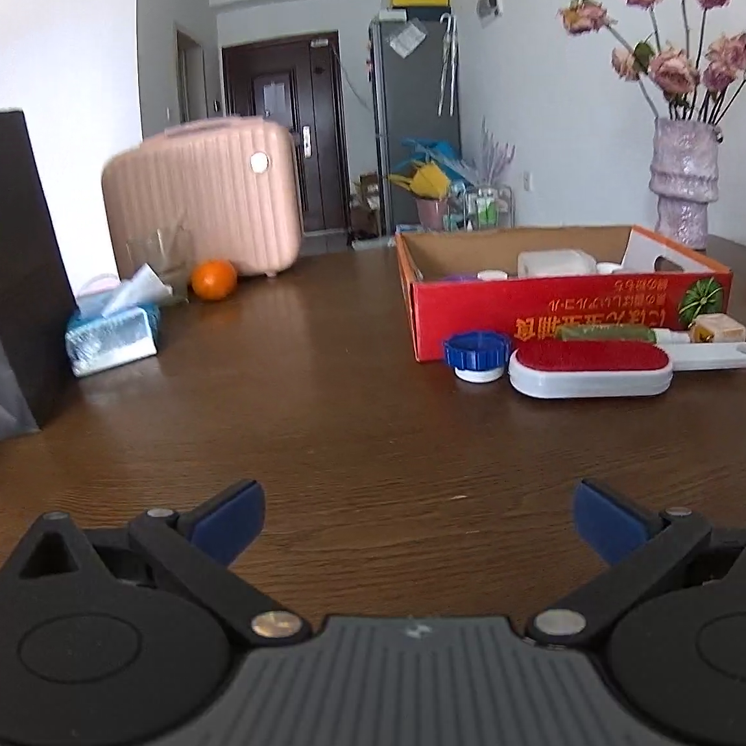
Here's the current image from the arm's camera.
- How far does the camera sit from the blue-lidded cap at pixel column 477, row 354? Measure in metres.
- About 0.367 m.
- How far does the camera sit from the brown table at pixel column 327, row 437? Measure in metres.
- About 0.329 m.
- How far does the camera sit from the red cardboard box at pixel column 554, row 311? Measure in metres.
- About 0.409 m.
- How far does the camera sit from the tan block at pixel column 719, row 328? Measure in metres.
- About 0.382 m.
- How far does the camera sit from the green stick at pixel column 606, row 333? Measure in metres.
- About 0.393 m.
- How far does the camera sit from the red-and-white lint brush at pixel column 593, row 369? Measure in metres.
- About 0.340 m.
